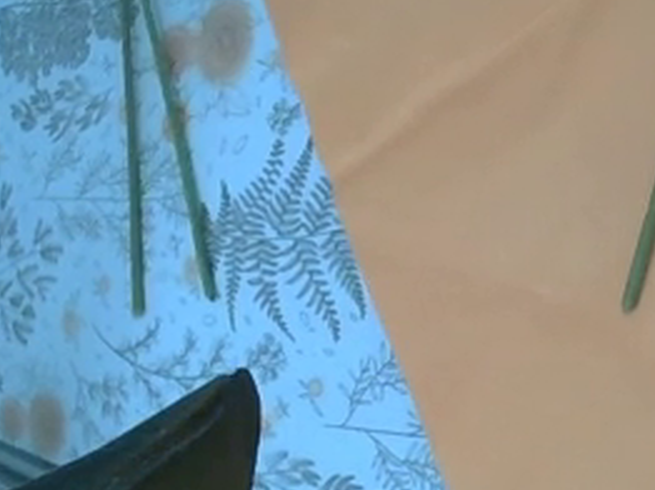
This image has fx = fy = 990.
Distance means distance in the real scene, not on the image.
The spot at pixel (8, 486) to the spot at pixel (48, 451), how far?
Answer:
about 55 millimetres
The spot at pixel (583, 256) to the spot at pixel (383, 483), how far?
Answer:
about 144 millimetres
The spot at pixel (341, 261) to the spot at pixel (393, 263), how far?
Answer:
about 33 millimetres
